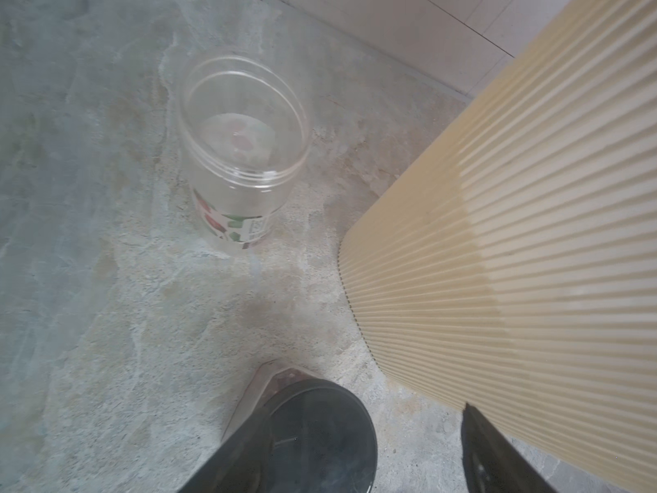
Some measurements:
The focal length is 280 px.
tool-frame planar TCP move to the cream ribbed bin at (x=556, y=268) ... 79 mm to the right, 32 mm up
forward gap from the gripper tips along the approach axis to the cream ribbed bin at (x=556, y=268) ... 40 mm
